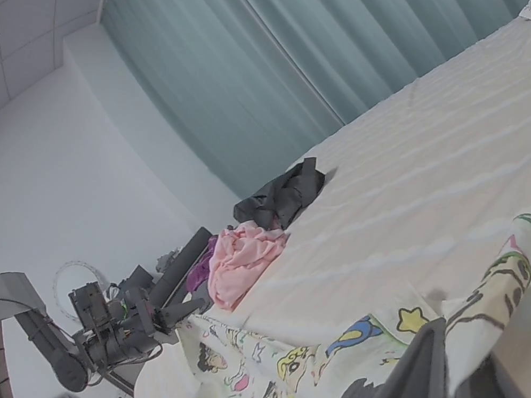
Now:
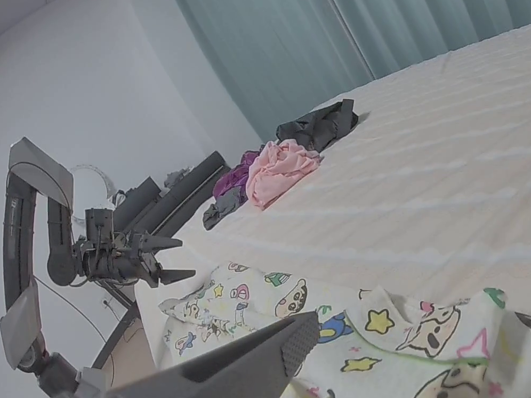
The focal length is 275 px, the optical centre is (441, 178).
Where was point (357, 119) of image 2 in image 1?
[324, 179]
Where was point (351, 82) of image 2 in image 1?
[321, 133]
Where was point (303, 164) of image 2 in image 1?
[265, 250]
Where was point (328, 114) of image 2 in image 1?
[288, 180]
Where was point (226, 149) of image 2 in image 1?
[212, 224]
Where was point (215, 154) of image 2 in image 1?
[202, 230]
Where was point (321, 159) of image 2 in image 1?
[286, 238]
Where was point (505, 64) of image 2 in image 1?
[479, 80]
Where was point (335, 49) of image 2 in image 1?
[299, 101]
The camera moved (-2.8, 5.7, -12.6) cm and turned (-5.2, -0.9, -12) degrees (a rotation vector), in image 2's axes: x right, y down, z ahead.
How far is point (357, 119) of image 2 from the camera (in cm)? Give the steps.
Match in image 1: (324, 179)
Lens distortion: too large to triangulate
Estimated depth ≈ 84.2 cm
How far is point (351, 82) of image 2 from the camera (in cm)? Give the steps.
Match in image 1: (321, 133)
Lens distortion: too large to triangulate
Estimated depth ≈ 179.4 cm
